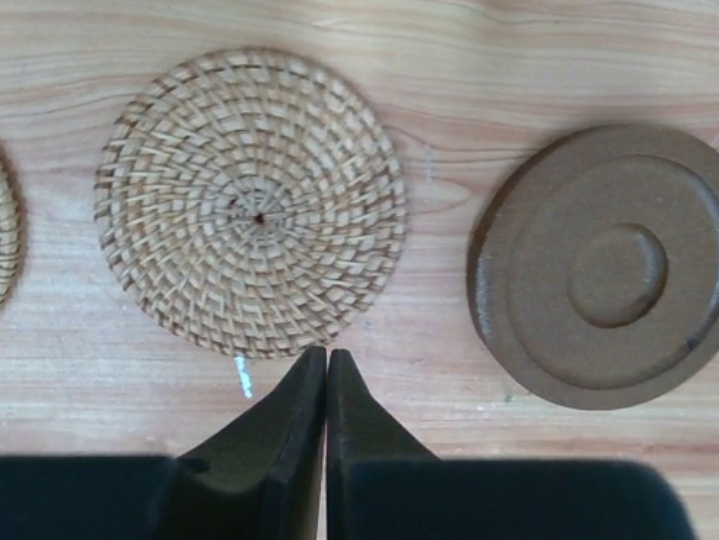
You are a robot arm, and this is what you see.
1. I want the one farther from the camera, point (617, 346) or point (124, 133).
point (617, 346)
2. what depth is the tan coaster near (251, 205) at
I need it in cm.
19.6
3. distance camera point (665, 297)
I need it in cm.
21.7
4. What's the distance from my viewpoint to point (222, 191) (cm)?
19.4
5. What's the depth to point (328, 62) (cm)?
19.3
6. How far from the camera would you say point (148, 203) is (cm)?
19.4
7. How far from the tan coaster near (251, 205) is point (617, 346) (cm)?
14.9
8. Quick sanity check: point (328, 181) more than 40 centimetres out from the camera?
No.
